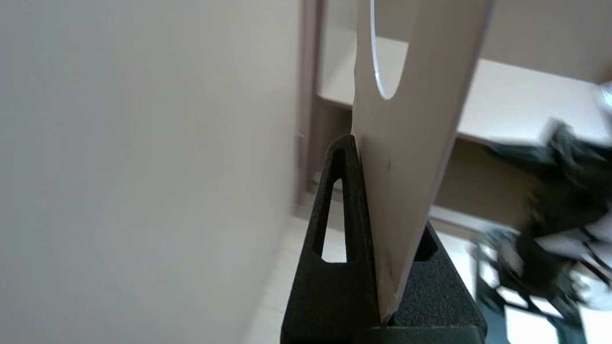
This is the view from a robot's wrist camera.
Is the spot at (548, 218) at a shallower depth than the spot at (300, 192)?

Yes.

please estimate depth for the spot at (468, 174)
Reply in plain English.

The camera is 136 cm from the spot at (468, 174).

Work out how far the spot at (63, 269) is from the spot at (468, 174). Reply in plain English.

~130 cm

For this image, determine the depth of the spot at (578, 110). Reply in plain English.

109 cm from the camera.

